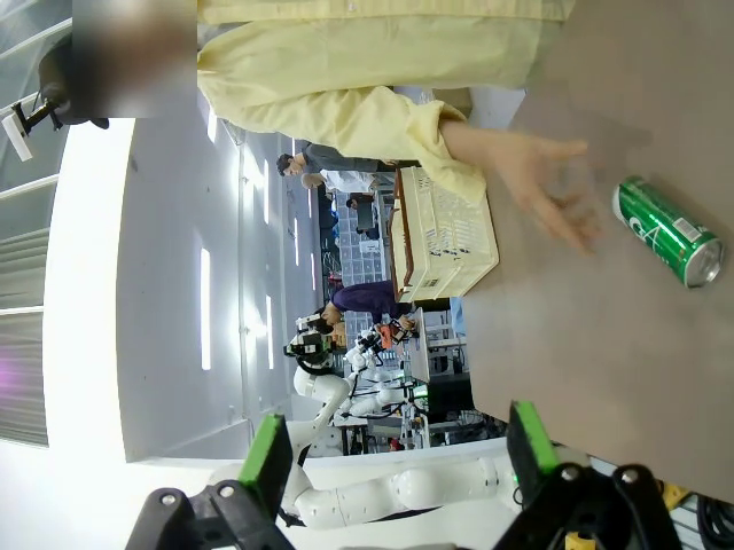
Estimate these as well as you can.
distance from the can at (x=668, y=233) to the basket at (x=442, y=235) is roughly 62.0 centimetres
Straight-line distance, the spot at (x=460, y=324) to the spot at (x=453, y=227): 94.6 centimetres.
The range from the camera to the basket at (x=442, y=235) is 90.1 centimetres.
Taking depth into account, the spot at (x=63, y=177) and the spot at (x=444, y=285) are 259.8 centimetres apart.
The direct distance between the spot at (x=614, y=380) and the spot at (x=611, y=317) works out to 8.3 centimetres.
